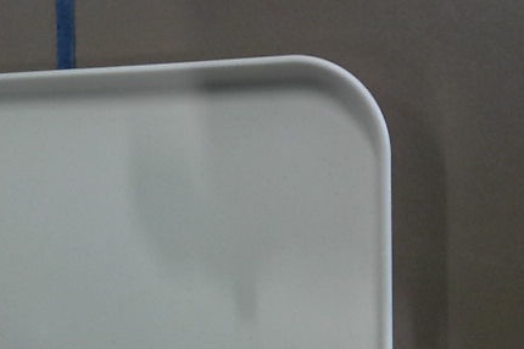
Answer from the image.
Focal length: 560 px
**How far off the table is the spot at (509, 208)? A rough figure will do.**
0 cm

